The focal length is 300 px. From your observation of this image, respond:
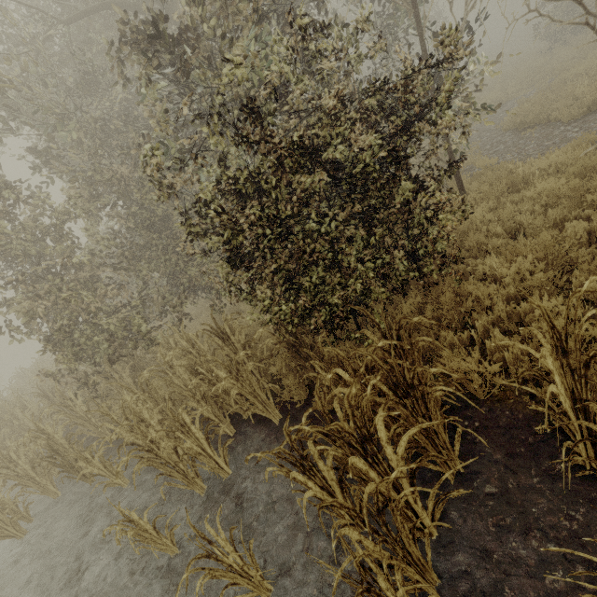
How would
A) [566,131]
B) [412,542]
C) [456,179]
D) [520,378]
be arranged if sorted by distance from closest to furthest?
[412,542] < [520,378] < [456,179] < [566,131]

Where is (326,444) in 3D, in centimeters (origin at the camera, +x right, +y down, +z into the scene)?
(39, 209, 428)

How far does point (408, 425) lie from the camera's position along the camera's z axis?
8.48 ft

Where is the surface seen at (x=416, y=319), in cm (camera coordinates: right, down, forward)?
(109, 19, 277)

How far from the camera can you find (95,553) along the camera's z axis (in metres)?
4.98

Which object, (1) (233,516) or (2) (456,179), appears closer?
(1) (233,516)

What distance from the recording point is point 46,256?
845 centimetres

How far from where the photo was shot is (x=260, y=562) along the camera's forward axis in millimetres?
3473

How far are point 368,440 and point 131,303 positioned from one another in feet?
25.7

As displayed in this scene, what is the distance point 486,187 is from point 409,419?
620cm

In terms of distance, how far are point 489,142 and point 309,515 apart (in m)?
14.2

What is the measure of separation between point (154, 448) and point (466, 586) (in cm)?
390

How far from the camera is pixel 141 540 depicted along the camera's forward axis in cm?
391

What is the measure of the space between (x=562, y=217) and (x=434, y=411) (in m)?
4.83

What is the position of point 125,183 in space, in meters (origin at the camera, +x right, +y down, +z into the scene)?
(-4.54, -3.02, 7.82)

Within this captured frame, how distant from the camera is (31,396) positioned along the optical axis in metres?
14.8

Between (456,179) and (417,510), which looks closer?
(417,510)

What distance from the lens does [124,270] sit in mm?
8422

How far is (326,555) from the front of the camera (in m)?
3.17

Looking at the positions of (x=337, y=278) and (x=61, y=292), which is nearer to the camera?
(x=337, y=278)

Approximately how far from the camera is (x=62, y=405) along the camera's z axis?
7.23m

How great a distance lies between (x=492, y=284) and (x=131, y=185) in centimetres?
900

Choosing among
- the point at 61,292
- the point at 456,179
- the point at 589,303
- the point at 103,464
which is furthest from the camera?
the point at 456,179
